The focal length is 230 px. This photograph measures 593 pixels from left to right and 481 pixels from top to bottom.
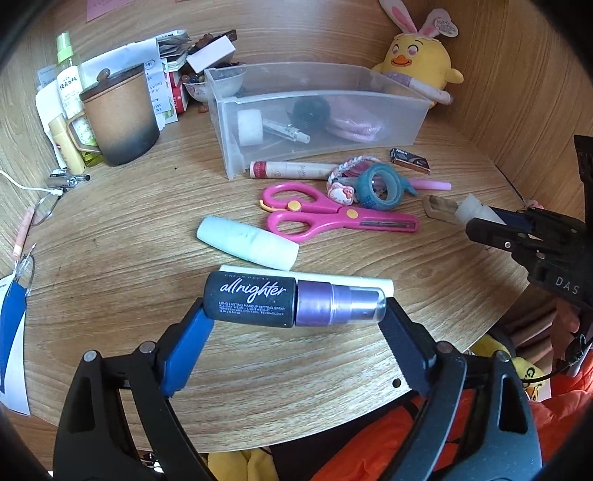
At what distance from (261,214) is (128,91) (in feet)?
0.690

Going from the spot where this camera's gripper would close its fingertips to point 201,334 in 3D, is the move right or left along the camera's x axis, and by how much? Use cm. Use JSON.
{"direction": "left", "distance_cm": 4.4}

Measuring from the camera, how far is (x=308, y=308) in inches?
3.89

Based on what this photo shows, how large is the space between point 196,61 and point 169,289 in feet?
1.070

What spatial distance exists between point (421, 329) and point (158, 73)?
0.382 meters

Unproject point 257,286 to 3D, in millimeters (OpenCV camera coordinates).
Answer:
(-18, 21, 101)

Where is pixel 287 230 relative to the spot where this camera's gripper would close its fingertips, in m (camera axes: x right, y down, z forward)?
(-0.006, -0.041, 0.039)

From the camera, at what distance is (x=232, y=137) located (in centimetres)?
17.0

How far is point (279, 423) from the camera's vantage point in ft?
0.301

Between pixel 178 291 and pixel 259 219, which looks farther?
pixel 259 219

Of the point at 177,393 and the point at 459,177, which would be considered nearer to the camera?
the point at 177,393

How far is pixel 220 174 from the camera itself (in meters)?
0.205

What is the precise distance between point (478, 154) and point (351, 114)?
304 millimetres

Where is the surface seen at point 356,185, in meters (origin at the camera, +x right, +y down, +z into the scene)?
(0.050, -0.044, 0.180)

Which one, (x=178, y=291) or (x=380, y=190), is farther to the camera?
(x=380, y=190)

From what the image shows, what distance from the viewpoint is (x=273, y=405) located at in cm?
9.8

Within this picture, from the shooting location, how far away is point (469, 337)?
120 millimetres

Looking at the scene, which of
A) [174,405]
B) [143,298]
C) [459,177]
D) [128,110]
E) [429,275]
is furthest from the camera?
[459,177]

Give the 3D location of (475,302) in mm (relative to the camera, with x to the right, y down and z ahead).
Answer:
(145, 51, 137)

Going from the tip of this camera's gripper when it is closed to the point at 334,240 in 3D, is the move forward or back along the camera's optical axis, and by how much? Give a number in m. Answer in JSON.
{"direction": "forward", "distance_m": 0.036}

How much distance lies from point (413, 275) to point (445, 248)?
0.050 m

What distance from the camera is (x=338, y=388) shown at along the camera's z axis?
0.105m

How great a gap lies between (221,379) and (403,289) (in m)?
0.130

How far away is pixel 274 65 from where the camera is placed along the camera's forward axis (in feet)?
0.819

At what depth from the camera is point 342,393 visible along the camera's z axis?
104 millimetres

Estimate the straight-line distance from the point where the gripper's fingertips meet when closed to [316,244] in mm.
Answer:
47

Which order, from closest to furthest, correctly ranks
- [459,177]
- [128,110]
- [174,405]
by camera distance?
[174,405] → [128,110] → [459,177]
